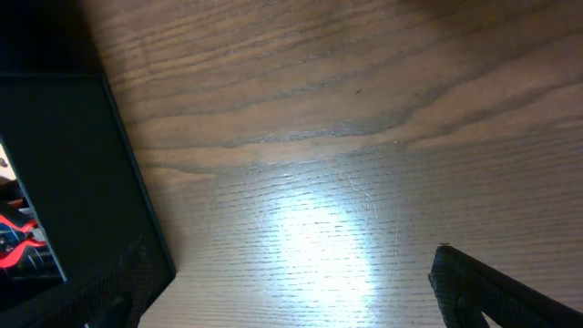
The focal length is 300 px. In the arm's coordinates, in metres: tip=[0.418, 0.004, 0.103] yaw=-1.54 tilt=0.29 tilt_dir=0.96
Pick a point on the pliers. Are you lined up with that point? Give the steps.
Pliers: pixel (15, 219)
Spot straight below the gripper: (328, 172)
Offset right in the image: about -0.250 m
Offset up in the image: about -0.049 m
Image right, in the arm's axes = (cos(yaw), sin(yaw)) = (cos(-1.54), sin(-1.54)) = (0.031, -1.000)
Image up, in the arm's axes = (-sin(yaw), cos(yaw)) = (1.000, 0.031)
Move = offset right * image right + offset up * image up = -0.250 * (0.031, -1.000) + (-0.049) * (1.000, 0.031) = (-0.057, 0.248) m
Goal = tip + move = (0.418, 0.004) + (-0.057, 0.248) = (0.361, 0.252) m
Distance to move = sqrt((-0.057)^2 + 0.248^2) = 0.254 m
Lined up (within 0.02 m)? 0.254 >= 0.02, so no
